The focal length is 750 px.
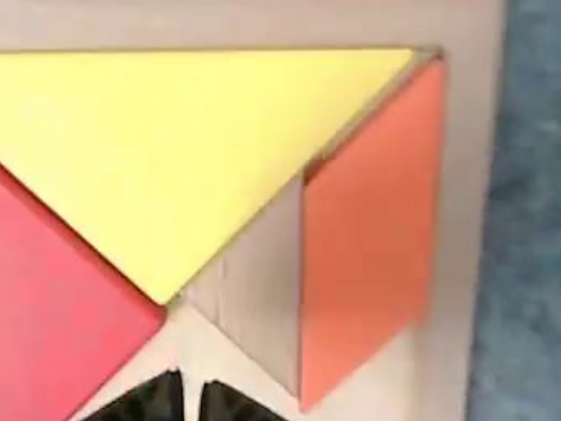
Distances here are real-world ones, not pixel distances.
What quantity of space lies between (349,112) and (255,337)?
0.160 feet

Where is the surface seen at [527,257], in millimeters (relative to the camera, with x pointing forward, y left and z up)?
(160, -51, -10)

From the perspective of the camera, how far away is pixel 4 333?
0.494ft

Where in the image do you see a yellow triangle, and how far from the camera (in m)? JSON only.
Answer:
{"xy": [157, 148], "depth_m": 0.145}

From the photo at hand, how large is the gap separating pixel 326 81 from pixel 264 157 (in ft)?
0.060

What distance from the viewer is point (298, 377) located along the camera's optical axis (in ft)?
0.508

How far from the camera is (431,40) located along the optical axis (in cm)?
14.5

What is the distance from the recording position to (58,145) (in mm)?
144

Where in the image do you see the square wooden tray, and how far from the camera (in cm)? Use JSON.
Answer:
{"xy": [166, 18], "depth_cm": 14.3}

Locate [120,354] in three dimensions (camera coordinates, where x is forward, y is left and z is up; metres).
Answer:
(0.152, 0.033, -0.030)

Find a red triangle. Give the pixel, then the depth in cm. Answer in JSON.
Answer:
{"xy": [9, 318], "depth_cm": 15.0}

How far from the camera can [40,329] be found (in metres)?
0.151

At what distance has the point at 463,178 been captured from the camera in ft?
0.503

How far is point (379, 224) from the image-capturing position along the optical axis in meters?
0.149

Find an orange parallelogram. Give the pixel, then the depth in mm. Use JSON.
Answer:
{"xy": [370, 247], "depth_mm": 150}

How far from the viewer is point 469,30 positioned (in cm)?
14.7

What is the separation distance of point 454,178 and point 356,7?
0.126ft

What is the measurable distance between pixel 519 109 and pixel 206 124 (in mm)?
62
